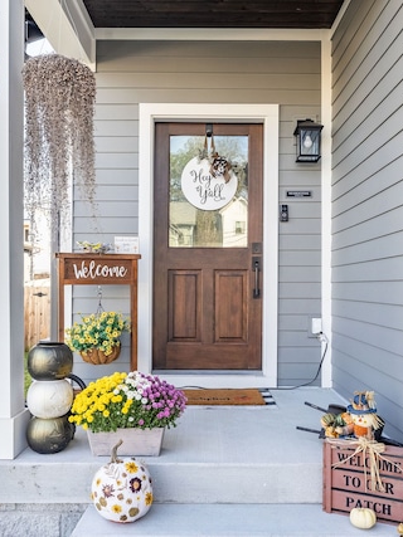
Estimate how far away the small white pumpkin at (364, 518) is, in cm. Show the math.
Endpoints: (349, 518), (376, 518)
Real size: about 10.0 cm
Size in pixels = 376 - 349 = 27 px
Focal length: about 460 px
Depth = focal length * real size / size in pixels = 460 * 10.0 / 27 = 170.4 cm
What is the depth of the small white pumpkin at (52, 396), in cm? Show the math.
Endpoints: (26, 398), (73, 398)
Real size: about 20.9 cm
Size in pixels = 73 - 26 = 47 px
Depth = focal length * real size / size in pixels = 460 * 20.9 / 47 = 204.6 cm
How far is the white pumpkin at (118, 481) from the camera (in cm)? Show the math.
Endpoints: (120, 439), (120, 523)
Real size: about 31.1 cm
Size in pixels = 523 - 439 = 84 px
Depth = focal length * real size / size in pixels = 460 * 31.1 / 84 = 170.3 cm
